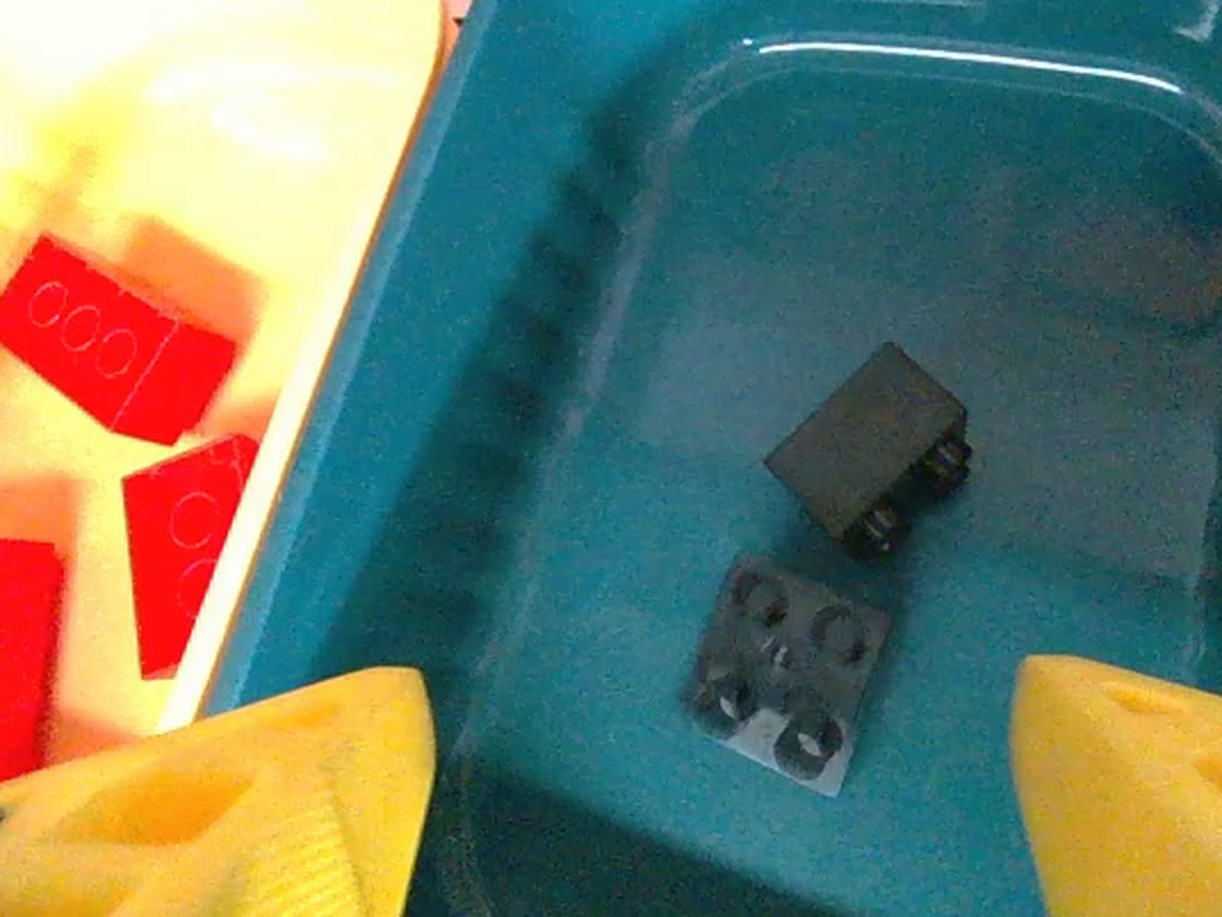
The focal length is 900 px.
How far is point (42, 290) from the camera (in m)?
0.236
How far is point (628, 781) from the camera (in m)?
0.184
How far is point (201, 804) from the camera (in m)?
0.071
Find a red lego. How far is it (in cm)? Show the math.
Location: (147, 370)
Endpoints: (74, 400), (134, 295)
Apparent span = √((134 − 74)² + (400 − 295)²) = 121 px
Real span ≈ 3.0 cm
Distance from the camera = focal length × real span / apparent span = 900 × 3.0 / 121 = 22.3 cm
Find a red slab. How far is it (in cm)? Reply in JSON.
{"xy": [17, 575], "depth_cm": 22.2}
